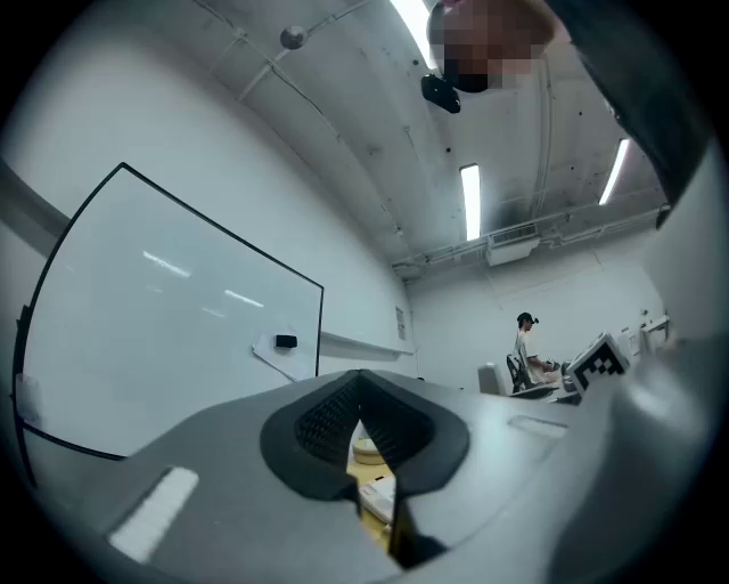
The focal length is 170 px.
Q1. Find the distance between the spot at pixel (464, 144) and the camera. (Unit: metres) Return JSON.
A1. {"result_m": 1.6}

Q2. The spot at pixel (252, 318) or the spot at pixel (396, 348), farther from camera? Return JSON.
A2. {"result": "spot at pixel (396, 348)"}

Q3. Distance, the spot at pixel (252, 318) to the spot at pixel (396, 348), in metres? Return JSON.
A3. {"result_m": 2.2}

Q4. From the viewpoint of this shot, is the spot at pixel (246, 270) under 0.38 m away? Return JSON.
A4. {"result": false}

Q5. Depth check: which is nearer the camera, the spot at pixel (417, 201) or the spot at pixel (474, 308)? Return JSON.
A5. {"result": "spot at pixel (417, 201)"}

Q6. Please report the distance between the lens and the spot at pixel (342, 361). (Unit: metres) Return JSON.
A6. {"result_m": 1.5}

